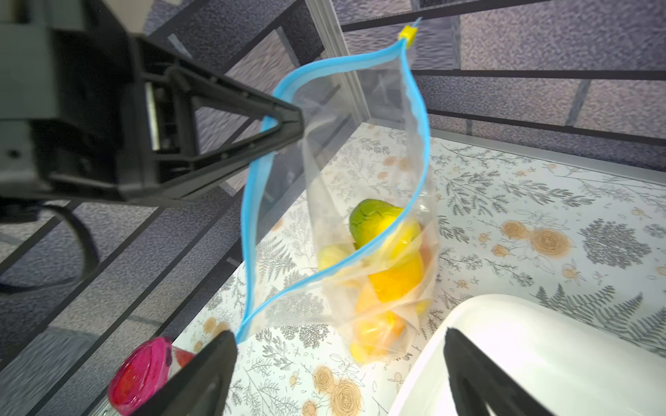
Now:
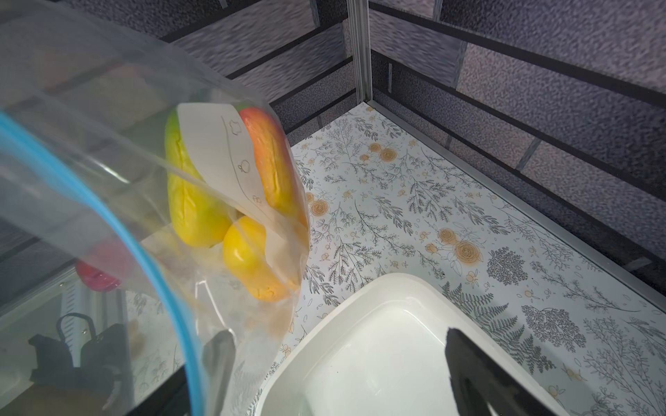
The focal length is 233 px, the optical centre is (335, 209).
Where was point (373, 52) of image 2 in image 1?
[358, 72]
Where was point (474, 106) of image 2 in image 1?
[489, 77]
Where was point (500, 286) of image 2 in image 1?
[617, 272]
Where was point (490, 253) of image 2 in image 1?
[581, 234]
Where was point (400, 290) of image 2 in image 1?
[486, 318]
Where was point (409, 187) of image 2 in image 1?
[444, 189]
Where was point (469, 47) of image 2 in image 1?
[463, 18]
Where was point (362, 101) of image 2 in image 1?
[361, 122]
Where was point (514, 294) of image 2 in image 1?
[644, 277]
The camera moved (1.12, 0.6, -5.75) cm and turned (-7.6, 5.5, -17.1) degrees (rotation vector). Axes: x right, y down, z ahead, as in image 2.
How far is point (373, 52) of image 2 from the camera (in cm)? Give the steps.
Match in image 1: (358, 72)
Lens distortion: small, but non-square pixels can throw off triangulation
Depth ≈ 60.0 cm
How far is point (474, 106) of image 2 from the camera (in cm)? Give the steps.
Match in image 1: (489, 77)
Lens distortion: small, but non-square pixels can throw off triangulation
Depth ≈ 44.9 cm
